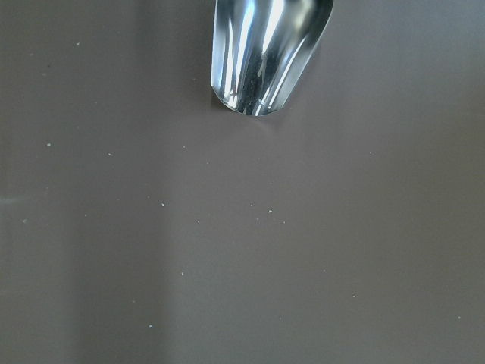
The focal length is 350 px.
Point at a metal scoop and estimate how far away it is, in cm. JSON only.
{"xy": [265, 38], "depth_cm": 30.4}
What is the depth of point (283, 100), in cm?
31.7
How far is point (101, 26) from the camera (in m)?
0.320
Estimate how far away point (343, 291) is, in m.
0.349
